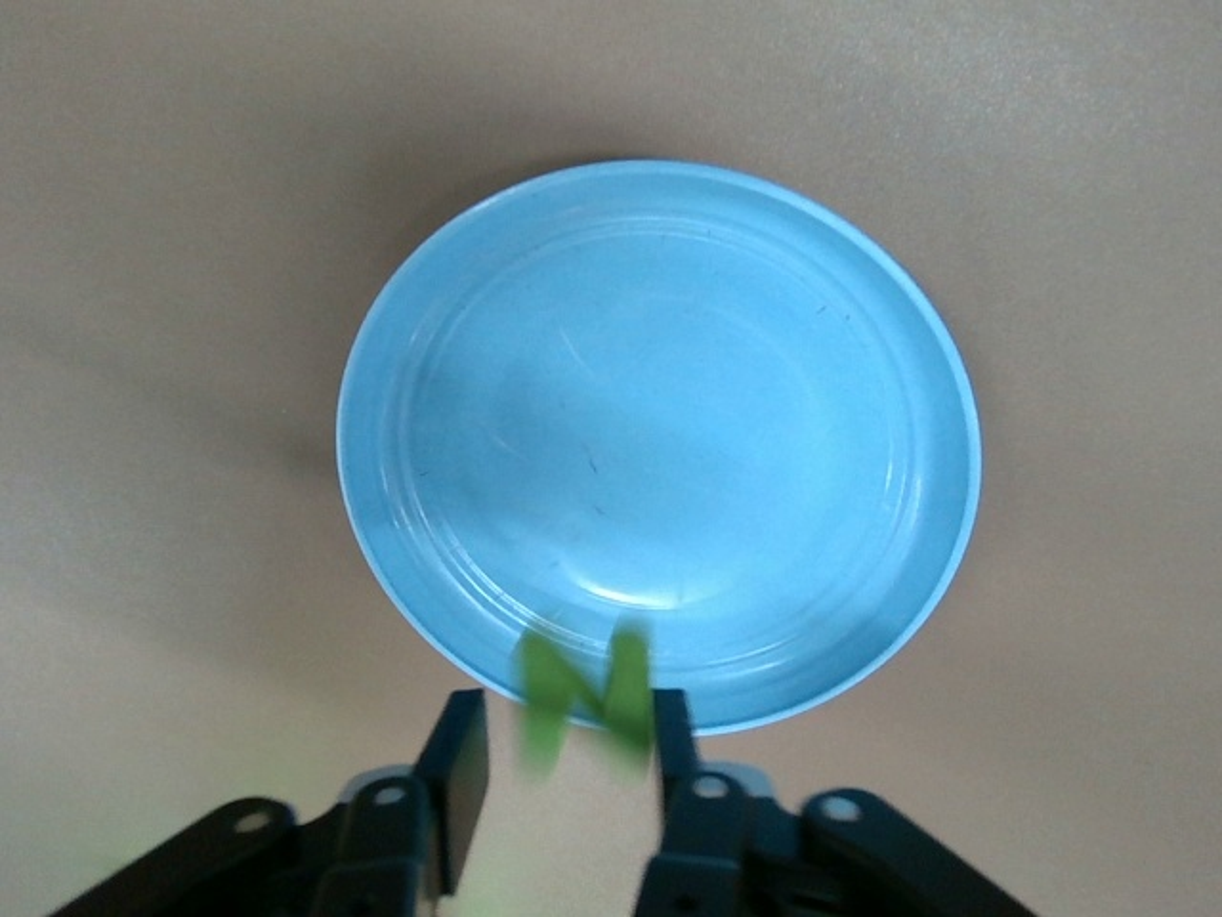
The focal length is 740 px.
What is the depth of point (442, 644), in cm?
26.5
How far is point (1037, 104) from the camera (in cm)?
19.2
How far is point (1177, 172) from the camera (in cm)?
19.4
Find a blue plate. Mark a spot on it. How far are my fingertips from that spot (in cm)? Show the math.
Where the fingertips would meet: at (566, 730), depth ≈ 16.4 cm
Blue plate: at (652, 396), depth ≈ 23.5 cm
Ahead = object depth - fingertip depth = 23.5 - 16.4 = 7.1 cm
Right of the fingertips ≈ 2.2 cm
Down from the fingertips ≈ -8.0 cm
Straight-line distance = sqrt(ahead^2 + right^2 + down^2) = sqrt(7.1^2 + 2.2^2 + (-8.0)^2) = 10.9 cm
